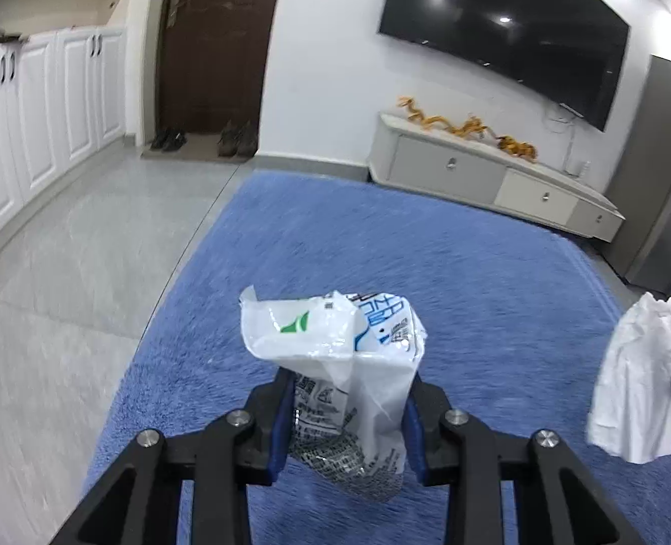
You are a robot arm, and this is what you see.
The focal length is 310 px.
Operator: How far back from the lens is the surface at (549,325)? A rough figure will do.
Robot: Approx. 272 mm
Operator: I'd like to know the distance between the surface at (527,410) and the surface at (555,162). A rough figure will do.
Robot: Approx. 1967 mm
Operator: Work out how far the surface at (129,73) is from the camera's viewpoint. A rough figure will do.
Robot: Approx. 1401 mm
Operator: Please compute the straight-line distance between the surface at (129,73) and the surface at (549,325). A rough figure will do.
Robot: Approx. 2422 mm
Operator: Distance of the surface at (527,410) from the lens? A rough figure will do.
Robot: Approx. 192 mm
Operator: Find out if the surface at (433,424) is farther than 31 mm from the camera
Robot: Yes
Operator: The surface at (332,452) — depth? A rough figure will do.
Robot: Approx. 97 mm
